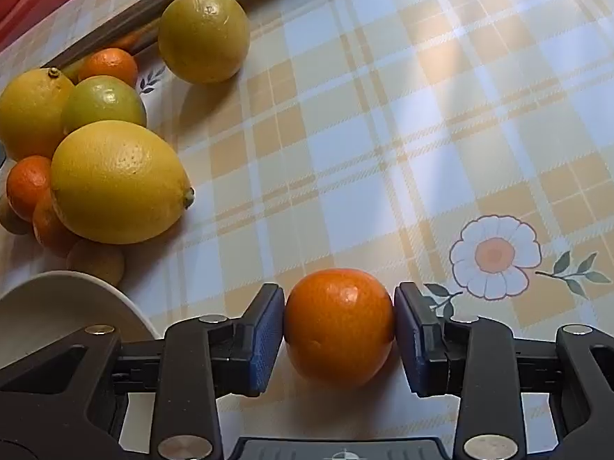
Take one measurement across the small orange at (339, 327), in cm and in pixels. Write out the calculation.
Physical size ≈ 3.2 cm
Endpoints: (339, 268), (339, 387)
Size in pixels = 387 - 268 = 119 px
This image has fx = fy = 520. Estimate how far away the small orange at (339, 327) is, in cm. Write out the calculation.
Distance = focal length × physical size / size in pixels = 520 × 3.2 / 119 = 14.0 cm
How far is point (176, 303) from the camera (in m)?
0.21
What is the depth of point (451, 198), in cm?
18.3
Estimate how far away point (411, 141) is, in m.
0.20
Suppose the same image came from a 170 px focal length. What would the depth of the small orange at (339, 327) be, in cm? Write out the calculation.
Distance = focal length × physical size / size in pixels = 170 × 3.2 / 119 = 4.6 cm
